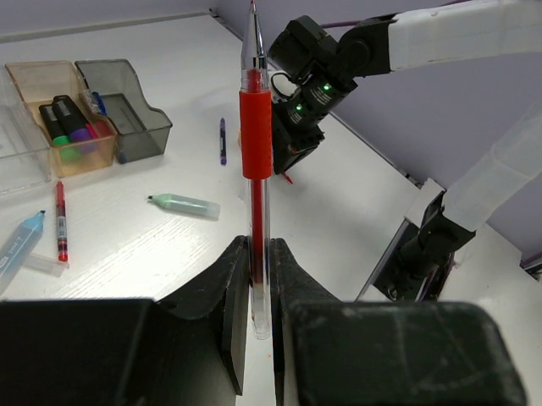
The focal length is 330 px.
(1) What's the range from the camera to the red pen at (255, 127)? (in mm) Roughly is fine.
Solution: The red pen at (255, 127) sits about 105mm away.
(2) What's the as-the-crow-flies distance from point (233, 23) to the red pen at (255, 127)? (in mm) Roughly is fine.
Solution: 937mm or so.
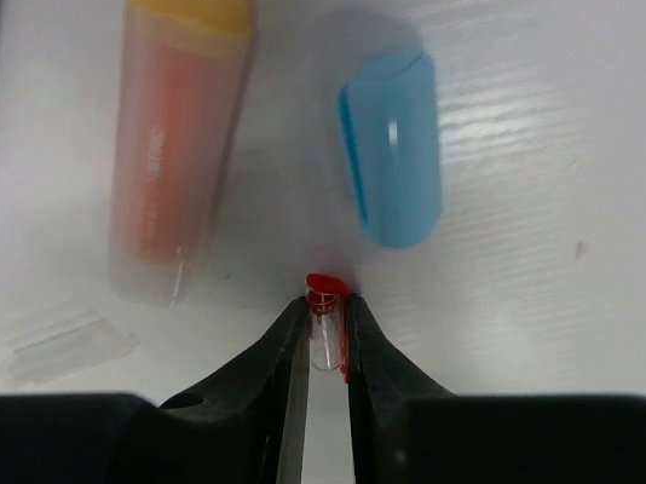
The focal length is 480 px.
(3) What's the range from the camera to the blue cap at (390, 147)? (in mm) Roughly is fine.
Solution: The blue cap at (390, 147) sits about 97mm away.
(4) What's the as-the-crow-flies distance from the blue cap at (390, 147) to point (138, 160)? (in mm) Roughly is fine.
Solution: 58mm or so.
